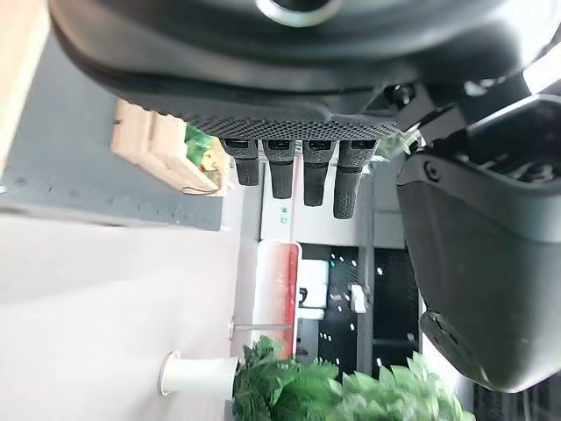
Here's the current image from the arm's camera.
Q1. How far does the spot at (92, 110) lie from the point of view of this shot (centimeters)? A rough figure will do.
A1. about 46cm

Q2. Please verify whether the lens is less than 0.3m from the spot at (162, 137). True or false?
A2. false

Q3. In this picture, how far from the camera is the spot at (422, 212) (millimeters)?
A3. about 69mm

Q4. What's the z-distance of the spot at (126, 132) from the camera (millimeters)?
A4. about 533mm

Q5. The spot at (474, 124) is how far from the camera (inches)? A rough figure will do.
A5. about 2in

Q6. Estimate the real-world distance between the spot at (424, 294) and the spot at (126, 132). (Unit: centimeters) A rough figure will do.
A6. about 62cm

